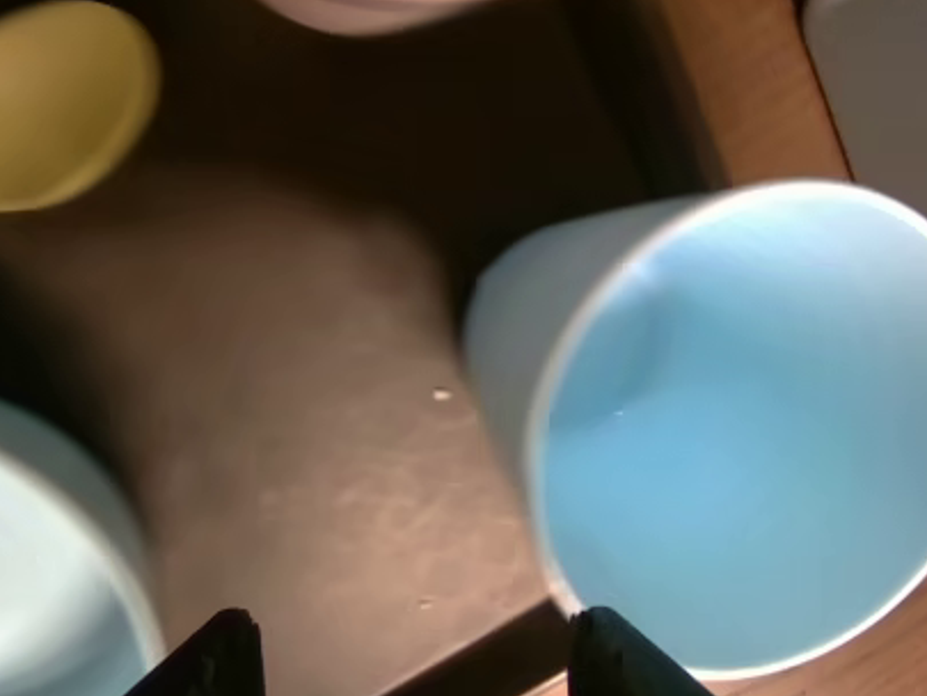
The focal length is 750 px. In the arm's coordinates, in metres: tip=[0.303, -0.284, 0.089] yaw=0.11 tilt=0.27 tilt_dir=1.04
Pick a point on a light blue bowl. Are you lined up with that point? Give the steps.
Light blue bowl: pixel (731, 344)
Spot straight below the gripper: (343, 431)
Gap right in the image ~ 0.080 m
Gap up in the image ~ 0.026 m
Image right, in the arm's axes = (cos(yaw), sin(yaw)) = (cos(0.11), sin(0.11)) = (0.994, 0.110)
Image up, in the arm's axes = (-sin(yaw), cos(yaw)) = (-0.110, 0.994)
Move = gap right * image right + gap up * image up = 0.080 * (0.994, 0.110) + 0.026 * (-0.110, 0.994) = (0.077, 0.035) m
New position = tip + move = (0.303, -0.284) + (0.077, 0.035) = (0.380, -0.249) m
Length of the move = sqrt(0.077**2 + 0.035**2) = 0.085 m
Lined up (within 0.02 m)? 0.085 >= 0.02, so no
